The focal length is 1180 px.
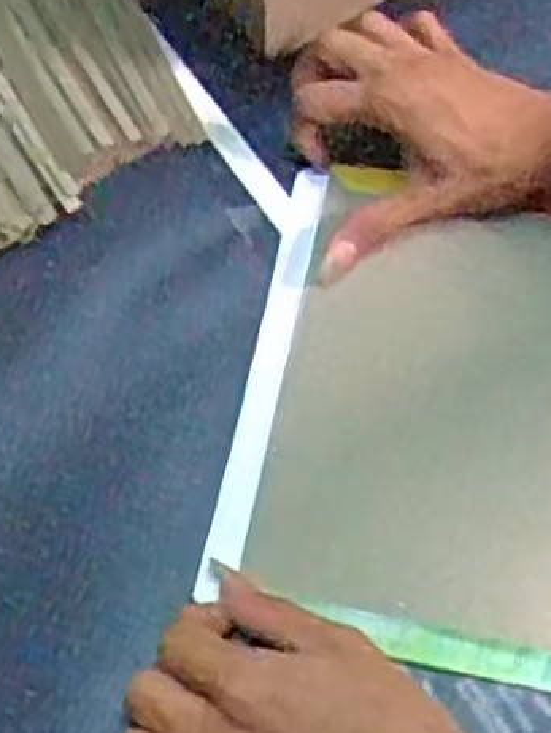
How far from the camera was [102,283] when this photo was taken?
0.570m

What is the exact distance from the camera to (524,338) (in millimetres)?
556

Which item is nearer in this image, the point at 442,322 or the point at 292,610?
the point at 292,610

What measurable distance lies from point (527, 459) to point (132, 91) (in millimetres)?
276

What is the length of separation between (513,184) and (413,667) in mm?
222

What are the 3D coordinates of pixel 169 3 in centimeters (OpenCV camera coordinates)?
(-6.0, -20.5, 65.0)

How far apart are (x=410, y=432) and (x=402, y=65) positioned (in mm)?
179

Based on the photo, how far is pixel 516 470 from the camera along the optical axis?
1.816 feet

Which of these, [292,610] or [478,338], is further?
[478,338]

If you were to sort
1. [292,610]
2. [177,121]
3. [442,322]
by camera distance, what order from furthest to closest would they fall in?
[177,121], [442,322], [292,610]

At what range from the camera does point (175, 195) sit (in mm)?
589

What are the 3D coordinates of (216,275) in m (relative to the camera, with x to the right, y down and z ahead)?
(-0.028, -0.044, 0.567)

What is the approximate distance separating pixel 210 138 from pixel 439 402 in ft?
0.605

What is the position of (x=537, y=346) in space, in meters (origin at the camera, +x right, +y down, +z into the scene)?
(0.122, -0.010, 0.556)

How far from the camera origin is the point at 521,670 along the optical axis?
47.9cm

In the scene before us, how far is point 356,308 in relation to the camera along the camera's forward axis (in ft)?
1.800

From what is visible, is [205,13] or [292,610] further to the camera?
[205,13]

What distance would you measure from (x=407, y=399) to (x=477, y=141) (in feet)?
0.414

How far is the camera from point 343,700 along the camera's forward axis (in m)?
0.429

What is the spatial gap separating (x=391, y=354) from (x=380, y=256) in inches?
1.87

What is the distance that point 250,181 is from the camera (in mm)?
605

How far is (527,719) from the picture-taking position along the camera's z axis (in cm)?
47.4

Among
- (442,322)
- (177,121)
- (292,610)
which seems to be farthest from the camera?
(177,121)
